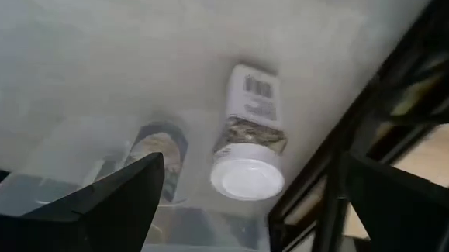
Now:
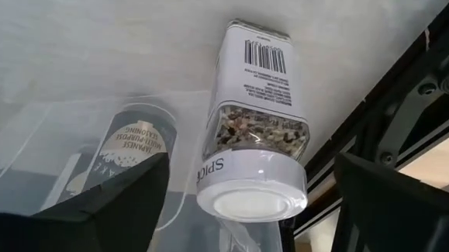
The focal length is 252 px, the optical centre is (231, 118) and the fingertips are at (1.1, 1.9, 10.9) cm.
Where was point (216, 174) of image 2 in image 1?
[225, 156]
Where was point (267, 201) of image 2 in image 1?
[259, 179]
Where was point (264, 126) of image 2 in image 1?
[257, 130]
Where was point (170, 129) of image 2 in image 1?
[183, 140]
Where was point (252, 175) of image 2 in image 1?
[248, 157]
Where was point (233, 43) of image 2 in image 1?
[236, 77]
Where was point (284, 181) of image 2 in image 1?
[270, 163]
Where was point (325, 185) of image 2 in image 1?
[306, 203]
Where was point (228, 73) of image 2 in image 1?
[233, 97]
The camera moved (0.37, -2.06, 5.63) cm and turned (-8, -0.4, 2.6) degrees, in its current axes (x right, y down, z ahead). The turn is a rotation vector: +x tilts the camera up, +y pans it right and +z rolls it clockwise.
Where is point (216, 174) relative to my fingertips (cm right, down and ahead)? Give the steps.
In image 1: (225, 156)
Lens distortion: small
With the camera's turn undone = (225, 156) rotated by (8, 0.4, -2.6) degrees = (228, 121)
Parallax in y = 121 - 174 = -53 px
Pixels from centre = 121 - 118 = 3 px
Depth = (focal length * move down - pixels from centre * move ahead) / parallax = (252 * (-2.06) - 3 * 5.63) / (-53) = (-519.12 - 16.89) / (-53) = -536.01 / (-53) = 10.1 cm
Right of the camera = (x - centre x) * depth / focal length = (216 - 231) * 10.1 / 252 = -0.6 cm
Down from the camera = (y - centre y) * depth / focal length = (174 - 118) * 10.1 / 252 = 2.2 cm
From the fingertips = (right, down, depth) - fingertips = (-0.6, 2.2, 10.1) - (1.1, 1.9, 10.9) = (-1.7, 0.3, -0.8) cm
Between the fingers? yes
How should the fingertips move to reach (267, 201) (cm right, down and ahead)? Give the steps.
In image 1: (259, 179)
Lens distortion: small
With the camera's turn undone = (259, 179) rotated by (8, 0.4, -2.6) degrees = (262, 141)
Parallax in y = 141 - 201 = -60 px
Pixels from centre = 141 - 118 = 23 px
Depth = (focal length * move down - pixels from centre * move ahead) / parallax = (252 * (-2.06) - 23 * 5.63) / (-60) = (-519.12 - 129.49) / (-60) = -648.61 / (-60) = 10.8 cm
Right of the camera = (x - centre x) * depth / focal length = (267 - 231) * 10.8 / 252 = 1.5 cm
Down from the camera = (y - centre y) * depth / focal length = (201 - 118) * 10.8 / 252 = 3.6 cm
From the fingertips = (right, down, depth) - fingertips = (1.5, 3.6, 10.8) - (1.1, 1.9, 10.9) = (0.4, 1.7, -0.1) cm
Between the fingers? maybe
